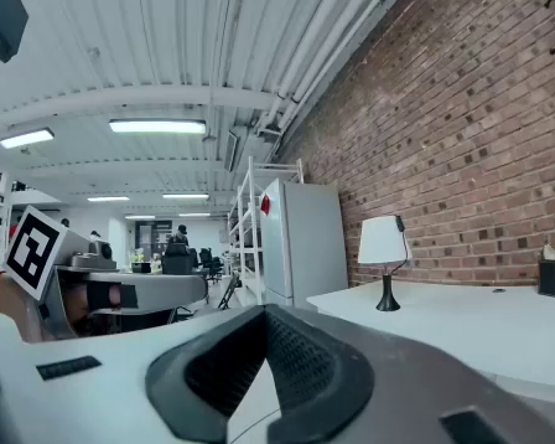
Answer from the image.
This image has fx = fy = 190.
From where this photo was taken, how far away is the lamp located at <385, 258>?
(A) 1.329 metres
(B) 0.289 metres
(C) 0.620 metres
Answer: C
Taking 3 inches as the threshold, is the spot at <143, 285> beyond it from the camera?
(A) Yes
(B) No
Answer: A
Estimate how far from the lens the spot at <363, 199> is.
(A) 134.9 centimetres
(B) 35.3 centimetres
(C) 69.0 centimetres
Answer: A
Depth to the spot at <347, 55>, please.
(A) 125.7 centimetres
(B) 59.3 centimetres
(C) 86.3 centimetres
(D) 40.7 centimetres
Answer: A
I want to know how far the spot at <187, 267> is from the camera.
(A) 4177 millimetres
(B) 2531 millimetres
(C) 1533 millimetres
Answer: B
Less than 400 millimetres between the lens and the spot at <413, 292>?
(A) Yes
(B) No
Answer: B
